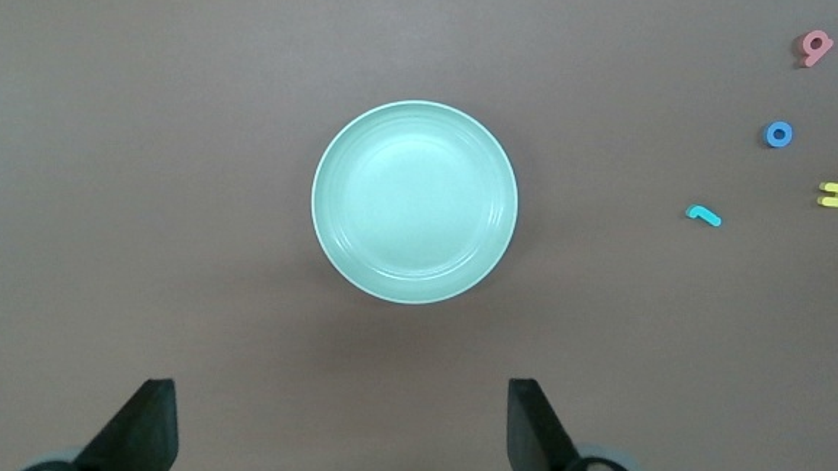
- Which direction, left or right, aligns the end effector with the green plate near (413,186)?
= right
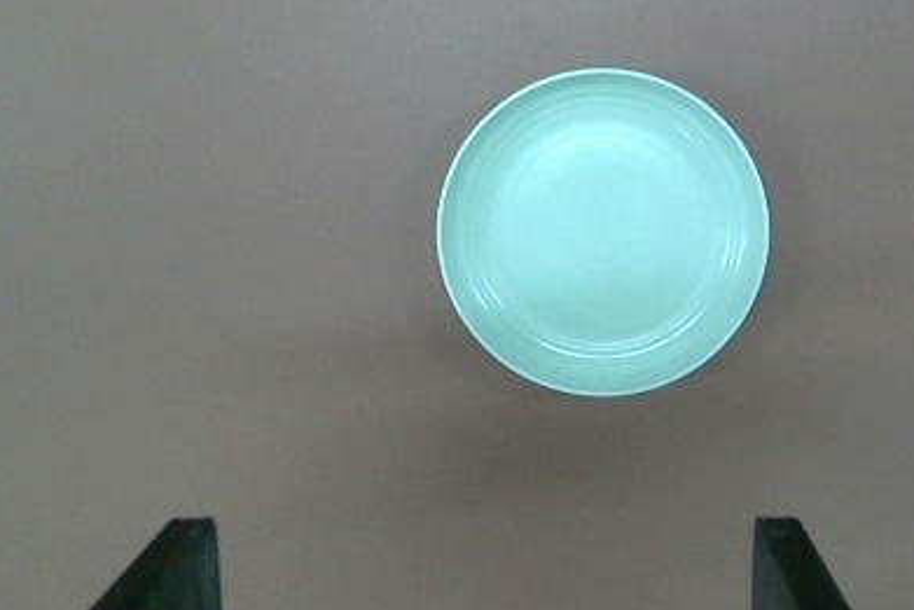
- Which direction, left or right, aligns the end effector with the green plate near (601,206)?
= right
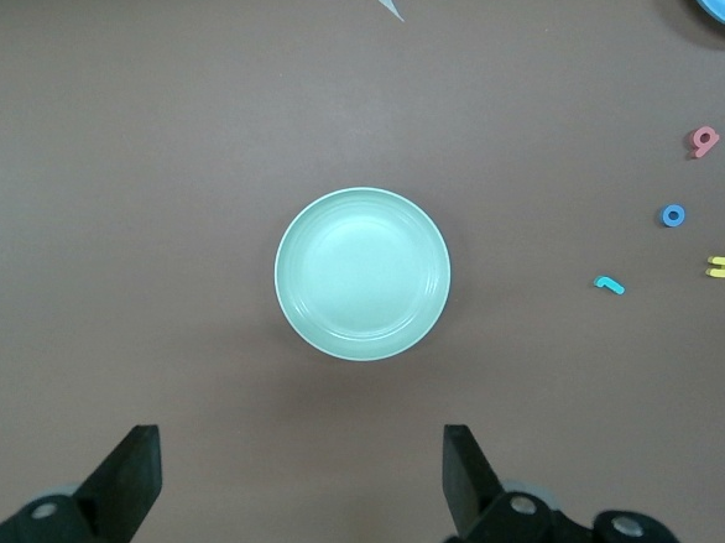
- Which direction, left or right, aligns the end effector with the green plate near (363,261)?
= right
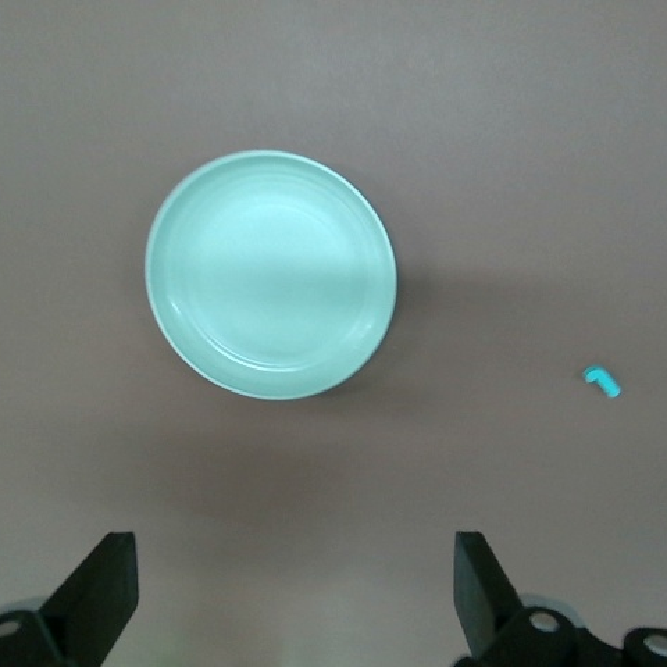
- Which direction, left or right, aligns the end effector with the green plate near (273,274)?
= left
